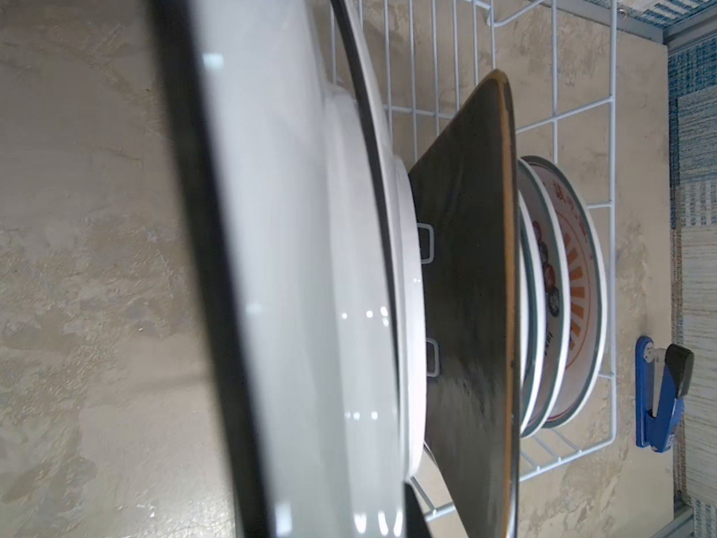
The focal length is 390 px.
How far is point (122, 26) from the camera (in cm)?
26.7
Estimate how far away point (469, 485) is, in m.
0.19
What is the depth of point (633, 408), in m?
0.58
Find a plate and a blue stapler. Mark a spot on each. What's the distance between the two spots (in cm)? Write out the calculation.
Plate: at (578, 231), depth ≈ 22.6 cm
Blue stapler: at (663, 365), depth ≈ 55.1 cm
Offset in the image plane ≈ 32.7 cm
Depth offset = 55.1 − 22.6 = 32.5 cm
Straight-line distance = √(offset in the image plane² + depth offset²) = √(32.7² + 32.5²) = 46.1 cm
